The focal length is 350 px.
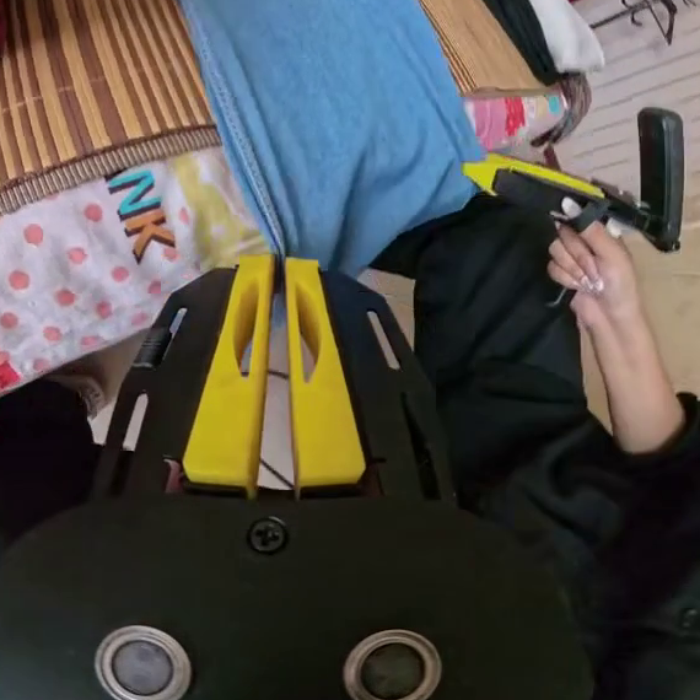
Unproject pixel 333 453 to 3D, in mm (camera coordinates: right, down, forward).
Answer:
(-3, 22, 73)

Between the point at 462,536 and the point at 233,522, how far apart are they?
0.039m

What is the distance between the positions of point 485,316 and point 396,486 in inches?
17.62

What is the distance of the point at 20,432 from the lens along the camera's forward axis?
187mm

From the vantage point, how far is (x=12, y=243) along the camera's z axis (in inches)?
4.57

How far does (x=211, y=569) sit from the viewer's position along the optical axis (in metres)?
0.048

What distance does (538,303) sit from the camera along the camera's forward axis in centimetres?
43.5

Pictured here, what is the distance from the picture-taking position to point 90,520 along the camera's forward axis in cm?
4.7

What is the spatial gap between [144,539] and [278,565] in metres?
0.022

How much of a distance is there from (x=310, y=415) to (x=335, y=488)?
0.017 meters

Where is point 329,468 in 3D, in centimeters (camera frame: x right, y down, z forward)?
(-0.4, 2.4, 7.1)

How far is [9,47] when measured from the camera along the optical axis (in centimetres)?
8.2

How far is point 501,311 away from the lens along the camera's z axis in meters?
0.460

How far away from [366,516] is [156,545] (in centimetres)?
3.5

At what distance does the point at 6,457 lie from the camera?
0.526 ft

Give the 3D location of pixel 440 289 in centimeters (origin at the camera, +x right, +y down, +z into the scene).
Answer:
(13.6, -8.5, 50.8)

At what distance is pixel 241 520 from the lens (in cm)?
5.4

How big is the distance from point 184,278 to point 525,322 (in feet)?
1.375
